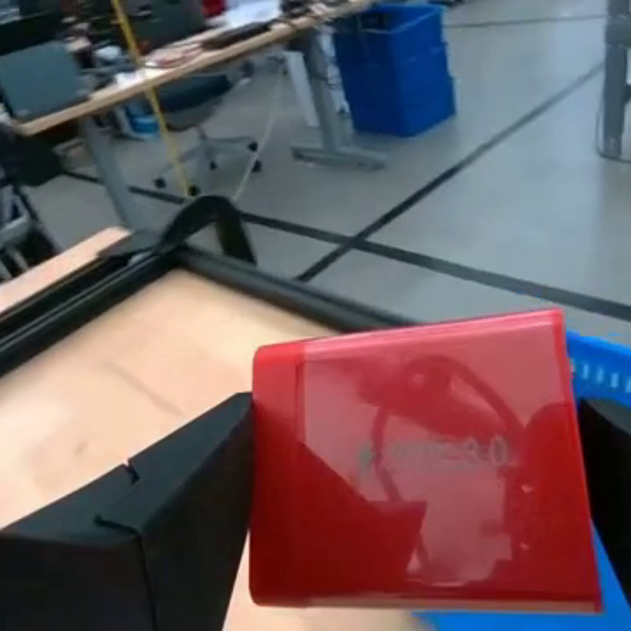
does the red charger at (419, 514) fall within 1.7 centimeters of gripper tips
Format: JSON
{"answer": false}
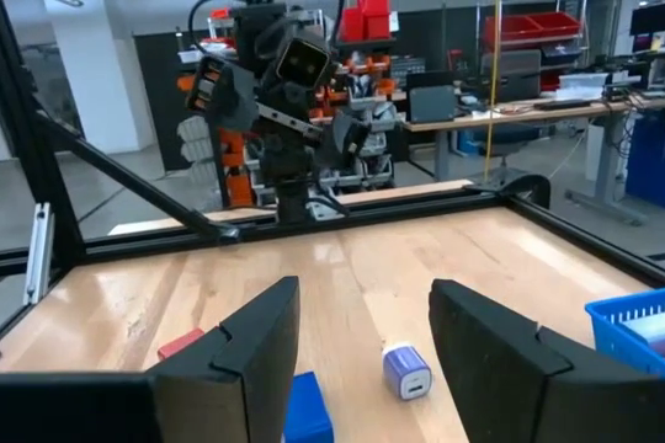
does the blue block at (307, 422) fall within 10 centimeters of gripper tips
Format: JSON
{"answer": false}
